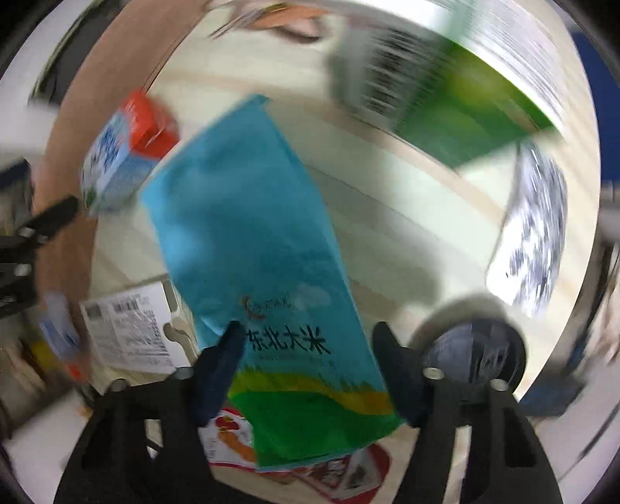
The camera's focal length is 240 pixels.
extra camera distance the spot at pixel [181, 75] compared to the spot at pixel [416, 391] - 0.113 meters
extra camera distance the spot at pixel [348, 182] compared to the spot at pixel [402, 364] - 0.099 meters
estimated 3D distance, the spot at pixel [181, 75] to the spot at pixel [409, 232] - 0.275 meters
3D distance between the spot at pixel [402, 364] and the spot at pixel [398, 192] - 0.133 meters
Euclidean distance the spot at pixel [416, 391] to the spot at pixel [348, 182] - 0.148 meters
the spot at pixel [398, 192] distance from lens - 0.171 meters
